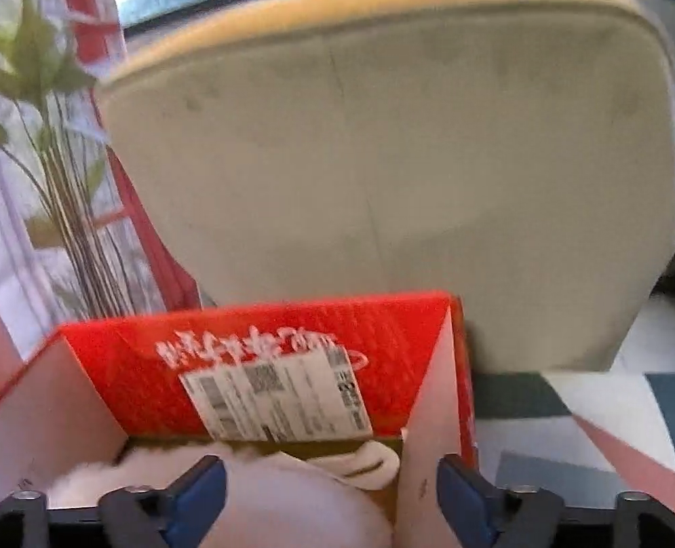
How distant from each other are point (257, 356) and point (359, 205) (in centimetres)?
12.3

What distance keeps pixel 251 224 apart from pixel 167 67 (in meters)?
0.134

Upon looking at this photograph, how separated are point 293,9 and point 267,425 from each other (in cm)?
28.5

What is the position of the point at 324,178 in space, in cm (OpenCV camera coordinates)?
(-0.8, -6.3, 32.8)

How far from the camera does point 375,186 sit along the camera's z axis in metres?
0.326

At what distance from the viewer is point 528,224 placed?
0.329 metres

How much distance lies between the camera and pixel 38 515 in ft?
0.231

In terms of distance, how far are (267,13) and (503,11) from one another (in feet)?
0.430

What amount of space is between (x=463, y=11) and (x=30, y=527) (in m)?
0.274

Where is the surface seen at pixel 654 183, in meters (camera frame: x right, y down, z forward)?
(0.223, -0.072, 0.305)

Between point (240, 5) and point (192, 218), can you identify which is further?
point (240, 5)

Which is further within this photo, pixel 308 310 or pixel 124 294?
pixel 124 294

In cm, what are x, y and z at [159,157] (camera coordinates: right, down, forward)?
(-13.1, -9.0, 35.6)

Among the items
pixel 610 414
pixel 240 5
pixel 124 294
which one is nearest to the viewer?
pixel 610 414

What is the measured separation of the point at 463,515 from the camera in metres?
0.101

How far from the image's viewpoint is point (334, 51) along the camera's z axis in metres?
0.263

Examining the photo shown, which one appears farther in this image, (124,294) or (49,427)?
(124,294)

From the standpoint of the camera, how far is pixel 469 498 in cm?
9.8

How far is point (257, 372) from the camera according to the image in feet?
1.135

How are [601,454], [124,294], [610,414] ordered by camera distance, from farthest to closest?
[124,294]
[610,414]
[601,454]

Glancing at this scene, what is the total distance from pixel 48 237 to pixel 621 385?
724mm

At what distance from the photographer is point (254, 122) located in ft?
1.012

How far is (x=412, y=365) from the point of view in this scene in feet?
1.064
